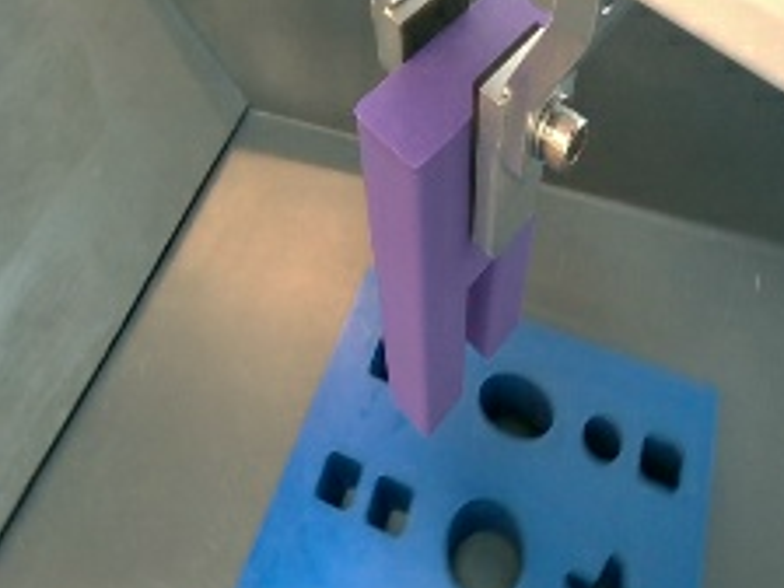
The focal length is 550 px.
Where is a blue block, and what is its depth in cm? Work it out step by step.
Pixel: (526, 568)
Edge pixels: (271, 511), (703, 553)
Apparent size = √((703 − 271)² + (553 − 511)²) = 434 px
True size ≈ 23.4 cm
Depth = focal length × true size / apparent size = 550 × 23.4 / 434 = 29.7 cm
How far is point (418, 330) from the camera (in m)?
0.156
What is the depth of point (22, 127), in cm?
40.9
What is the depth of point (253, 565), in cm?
29.9
